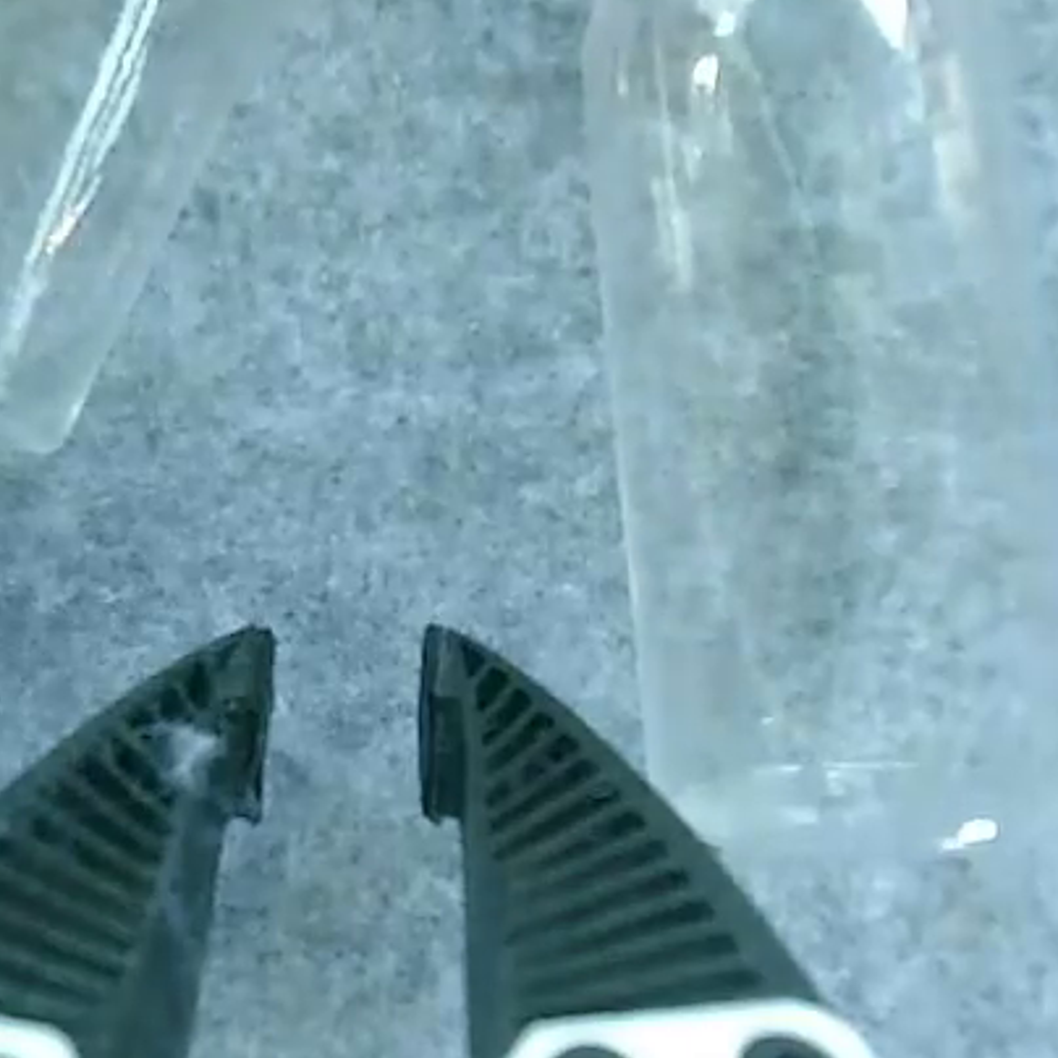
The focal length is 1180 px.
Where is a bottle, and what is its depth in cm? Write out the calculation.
Position in the image: (870, 674)
Edges: (607, 357), (1035, 314)
Size in the image = sqrt((1035 - 607)^2 + (357 - 314)^2) = 430 px
Physical size: about 5.3 cm
Depth = focal length * physical size / size in the image = 1180 * 5.3 / 430 = 14.5 cm
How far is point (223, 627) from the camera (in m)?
0.133
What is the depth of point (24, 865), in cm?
8.9
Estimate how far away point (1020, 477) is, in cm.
14.2
